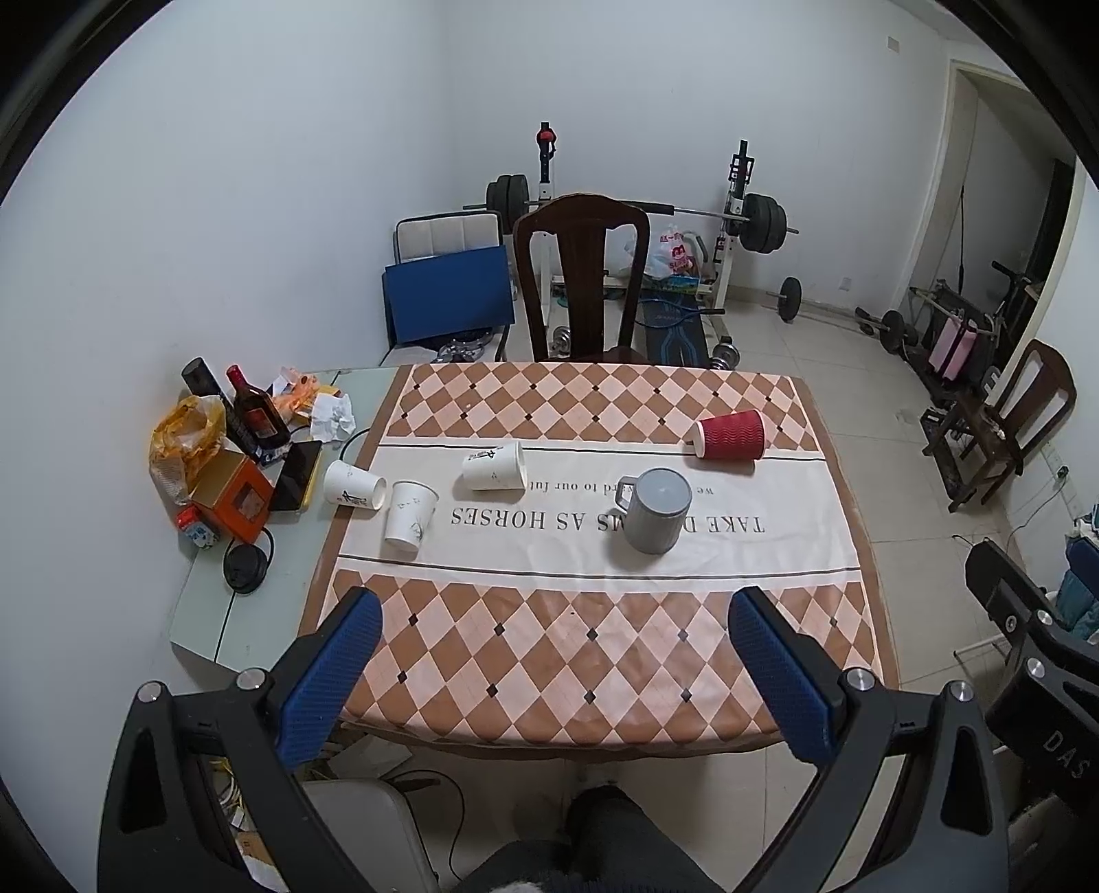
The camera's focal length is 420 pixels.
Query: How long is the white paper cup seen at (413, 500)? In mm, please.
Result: Around 93 mm long.
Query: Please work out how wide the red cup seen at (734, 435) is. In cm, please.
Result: Somewhere near 7.1 cm.
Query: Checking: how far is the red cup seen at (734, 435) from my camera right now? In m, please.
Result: Close to 0.606 m.
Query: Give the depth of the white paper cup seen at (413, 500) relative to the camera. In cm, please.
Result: 55.4 cm, roughly.
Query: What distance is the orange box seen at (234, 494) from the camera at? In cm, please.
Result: The depth is 52.0 cm.
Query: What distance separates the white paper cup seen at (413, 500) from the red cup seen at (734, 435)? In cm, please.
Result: Straight line: 47.9 cm.
